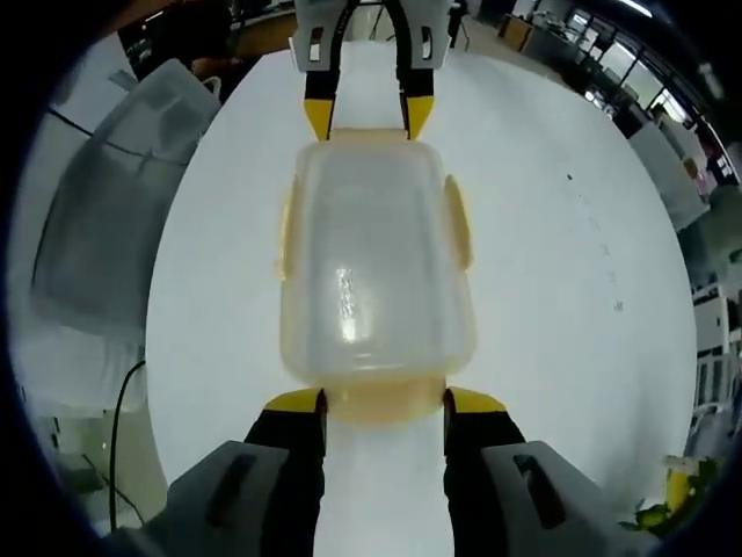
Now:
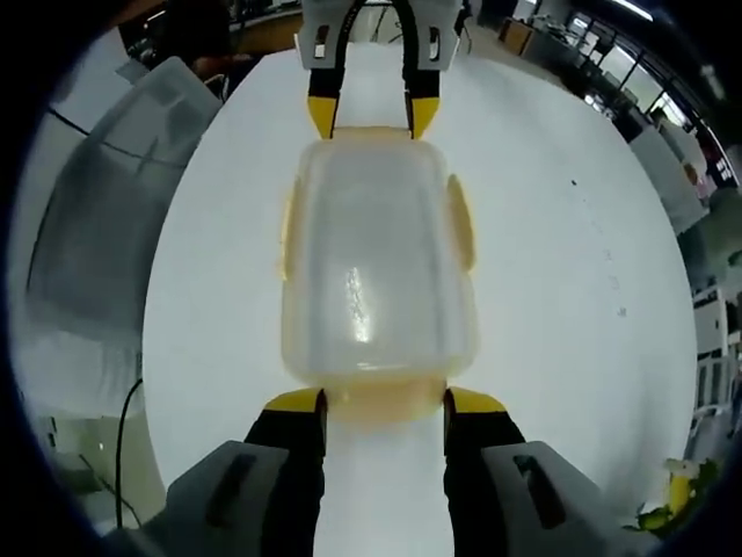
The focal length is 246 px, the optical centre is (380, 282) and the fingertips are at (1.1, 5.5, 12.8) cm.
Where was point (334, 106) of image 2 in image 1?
[330, 107]
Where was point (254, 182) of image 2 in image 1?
[253, 182]
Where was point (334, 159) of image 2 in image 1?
[331, 160]
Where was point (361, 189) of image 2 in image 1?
[355, 189]
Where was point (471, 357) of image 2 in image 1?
[468, 356]
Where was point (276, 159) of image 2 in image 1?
[274, 160]
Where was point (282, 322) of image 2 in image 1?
[280, 318]
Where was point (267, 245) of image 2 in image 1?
[265, 245]
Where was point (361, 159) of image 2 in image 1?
[355, 160]
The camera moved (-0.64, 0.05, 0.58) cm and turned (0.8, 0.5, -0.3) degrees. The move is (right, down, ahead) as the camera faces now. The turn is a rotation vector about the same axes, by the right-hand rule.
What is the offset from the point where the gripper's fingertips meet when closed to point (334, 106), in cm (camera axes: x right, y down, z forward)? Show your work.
In image 1: (330, 107)
Lens distortion: too large to triangulate
Estimated depth ~ 14.0 cm
Right of the camera ~ -3.3 cm
Down from the camera ~ -12.6 cm
Offset = (right, down, depth) - fingertips = (-3.3, -12.6, 14.0) - (1.1, 5.5, 12.8) = (-4.4, -18.1, 1.2) cm
Would closing now pinch that exact spot? no
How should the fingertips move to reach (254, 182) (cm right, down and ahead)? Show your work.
In image 1: (253, 182)
Lens distortion: too large to triangulate
Estimated depth ~ 23.3 cm
Right of the camera ~ -14.1 cm
Down from the camera ~ -11.2 cm
Offset = (right, down, depth) - fingertips = (-14.1, -11.2, 23.3) - (1.1, 5.5, 12.8) = (-15.2, -16.7, 10.5) cm
Would closing now pinch that exact spot? no
